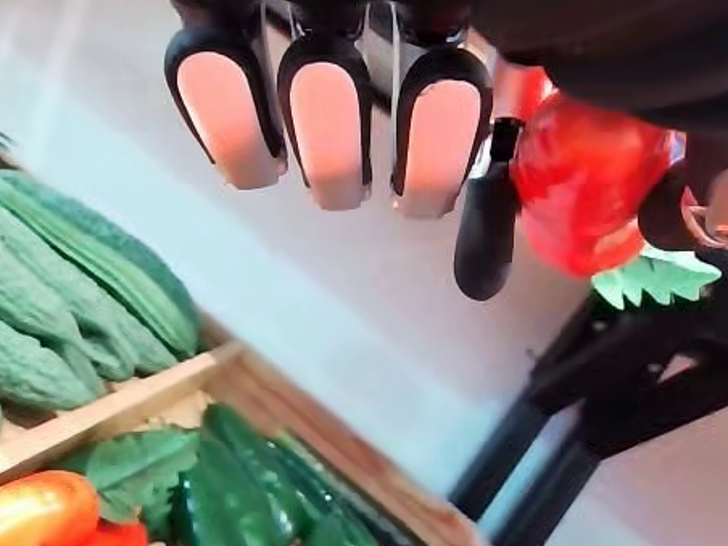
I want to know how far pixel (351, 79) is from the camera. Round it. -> Its depth is about 9 centimetres.
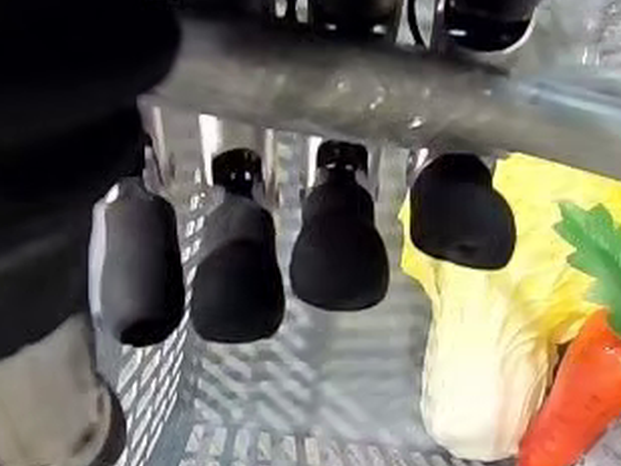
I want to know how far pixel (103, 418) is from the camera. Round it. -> Its depth is about 8 centimetres.
